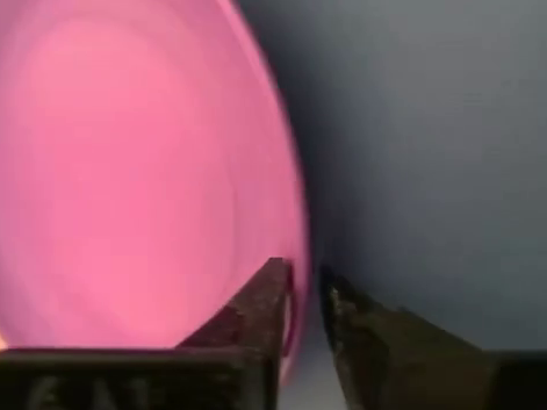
Okay, how far behind the spot at pixel <425, 67> does the spot at pixel <185, 47> sit in centimetres? Use a full sentence.
Answer: Along the optical axis, the spot at pixel <185, 47> is offset behind the spot at pixel <425, 67> by 4.1 cm.
For this image, is the spot at pixel <487, 241> less than 3 cm away from the camera? Yes or no?
Answer: no
dist the spot at pixel <520, 257> to the spot at pixel <206, 319> in centimetres? Use a full sentence.
Answer: The real-world distance between the spot at pixel <520, 257> and the spot at pixel <206, 319> is approximately 10.0 cm.
For my depth test, please say which of the spot at pixel <520, 257> and the spot at pixel <206, 319> is the farther object. Use a full sentence.
Answer: Given the spot at pixel <520, 257> and the spot at pixel <206, 319>, the farther one from the lens is the spot at pixel <206, 319>.
closest to cam between the spot at pixel <148, 251> and the spot at pixel <492, 151>? Use a full sentence.
Answer: Comparing how far the spot at pixel <148, 251> and the spot at pixel <492, 151> are from the camera, the nearer is the spot at pixel <492, 151>.
Any idea how far the spot at pixel <492, 151> is from the spot at pixel <487, 241> in centimetres? Use a full sentence.
Answer: The straight-line distance between the spot at pixel <492, 151> and the spot at pixel <487, 241> is 1.7 cm.
